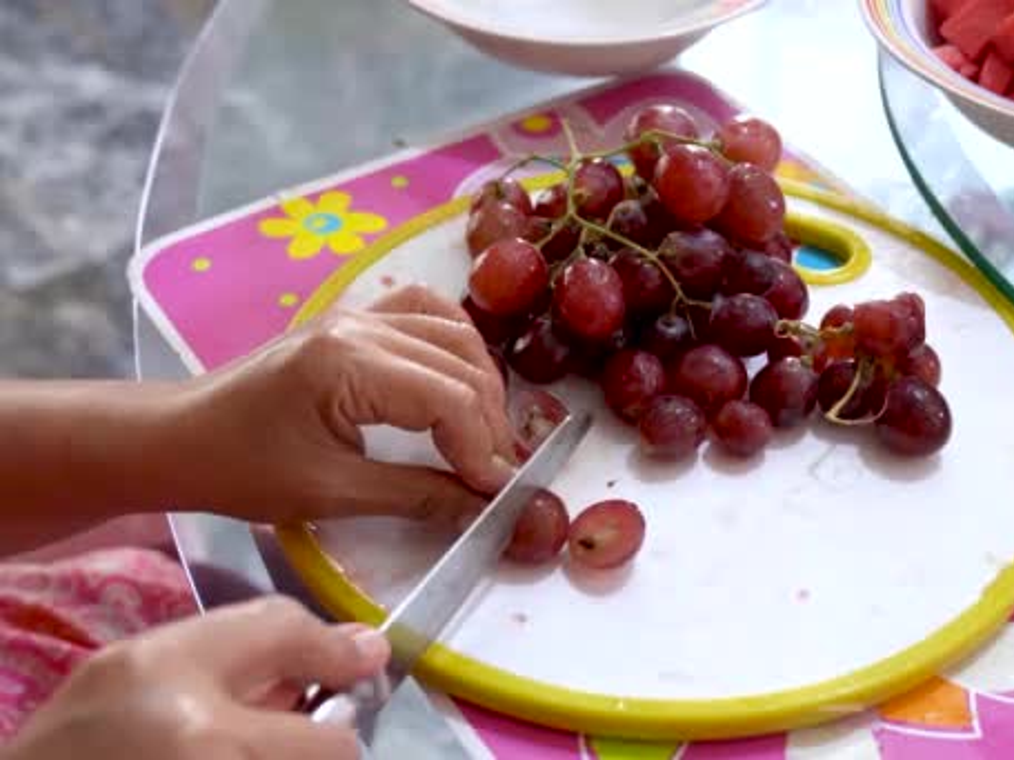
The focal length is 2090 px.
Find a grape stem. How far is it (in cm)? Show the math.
Position in the image: (601, 227)
Opposite edges: (561, 121), (701, 307)
Apparent size = sqrt((701 - 561)**2 + (307 - 121)**2) = 233 px
Physical size ~ 7.4 cm
Depth = focal length * physical size / apparent size = 2090 * 7.4 / 233 = 66.4 cm
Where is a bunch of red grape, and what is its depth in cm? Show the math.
Position in the image: (688, 301)
Opposite edges: (474, 207), (950, 416)
Apparent size = sqrt((950 - 474)**2 + (416 - 207)**2) = 520 px
Physical size ~ 15.9 cm
Depth = focal length * physical size / apparent size = 2090 * 15.9 / 520 = 63.9 cm
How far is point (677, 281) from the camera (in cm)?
64.1
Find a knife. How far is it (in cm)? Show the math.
Position in the image: (448, 587)
Opposite edges: (336, 721), (585, 414)
Apparent size = sqrt((585 - 336)**2 + (721 - 414)**2) = 395 px
Physical size ~ 10.7 cm
Depth = focal length * physical size / apparent size = 2090 * 10.7 / 395 = 56.6 cm
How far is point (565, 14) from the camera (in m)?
0.81
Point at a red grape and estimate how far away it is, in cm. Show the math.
Position in the image: (590, 298)
Opposite edges: (581, 258), (599, 341)
Apparent size = sqrt((599 - 581)**2 + (341 - 258)**2) = 85 px
Physical size ~ 2.5 cm
Depth = focal length * physical size / apparent size = 2090 * 2.5 / 85 = 61.5 cm
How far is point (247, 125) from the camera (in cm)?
78.8
